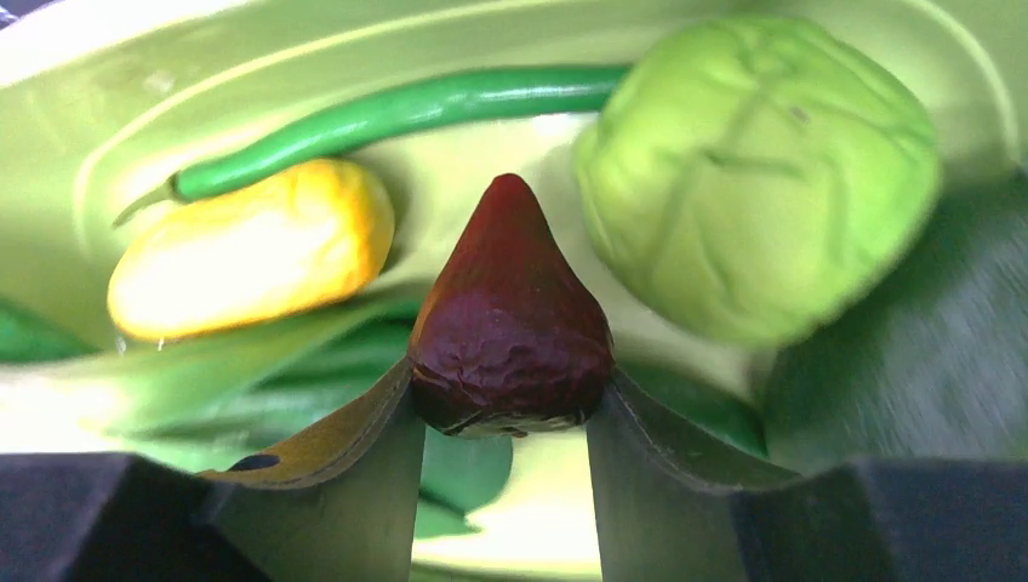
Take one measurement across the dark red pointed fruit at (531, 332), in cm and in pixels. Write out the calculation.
True span ≈ 4.5 cm
Edge pixels: (436, 280), (608, 374)
Span in the image = √((608 - 436)² + (374 - 280)²) = 196 px
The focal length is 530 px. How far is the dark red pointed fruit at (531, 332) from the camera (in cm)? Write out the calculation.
Depth = focal length × true span / span in the image = 530 × 4.5 / 196 = 12.2 cm
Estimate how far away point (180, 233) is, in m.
0.16
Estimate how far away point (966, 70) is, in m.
0.12
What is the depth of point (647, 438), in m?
0.09
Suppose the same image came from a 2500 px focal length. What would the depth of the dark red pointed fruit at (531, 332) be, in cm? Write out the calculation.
Depth = focal length × true span / span in the image = 2500 × 4.5 / 196 = 57.4 cm
